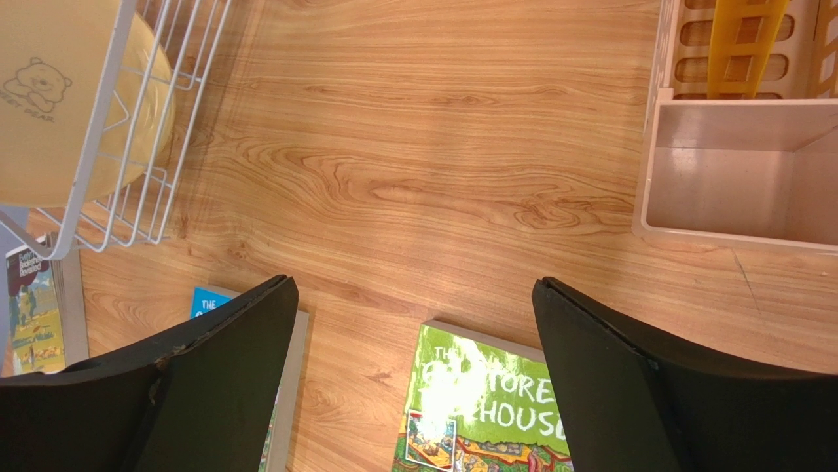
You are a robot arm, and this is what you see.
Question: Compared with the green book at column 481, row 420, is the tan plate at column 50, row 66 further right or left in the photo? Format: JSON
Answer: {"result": "left"}

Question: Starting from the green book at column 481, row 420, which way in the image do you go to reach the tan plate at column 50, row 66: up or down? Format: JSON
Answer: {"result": "up"}

